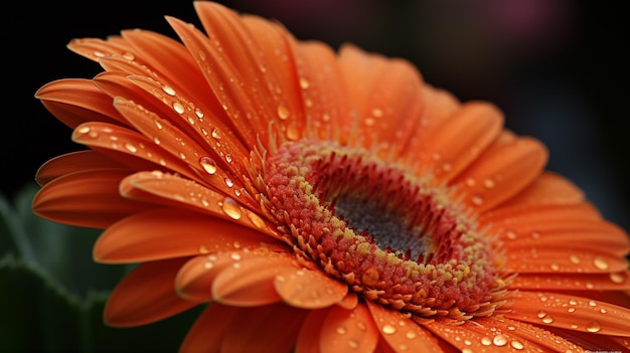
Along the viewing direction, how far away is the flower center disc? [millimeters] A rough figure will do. around 204 mm
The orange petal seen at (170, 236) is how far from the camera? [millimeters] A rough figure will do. around 156 mm
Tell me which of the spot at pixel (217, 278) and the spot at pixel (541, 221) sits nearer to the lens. the spot at pixel (217, 278)
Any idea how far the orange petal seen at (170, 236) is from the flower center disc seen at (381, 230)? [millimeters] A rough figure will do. around 56 mm
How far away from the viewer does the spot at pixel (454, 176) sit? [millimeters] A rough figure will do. around 223 mm
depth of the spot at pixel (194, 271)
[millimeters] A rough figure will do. around 150 mm
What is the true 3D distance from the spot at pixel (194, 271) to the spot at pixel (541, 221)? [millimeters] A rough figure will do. around 83 mm
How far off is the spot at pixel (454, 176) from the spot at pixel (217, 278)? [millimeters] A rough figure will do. around 84 mm
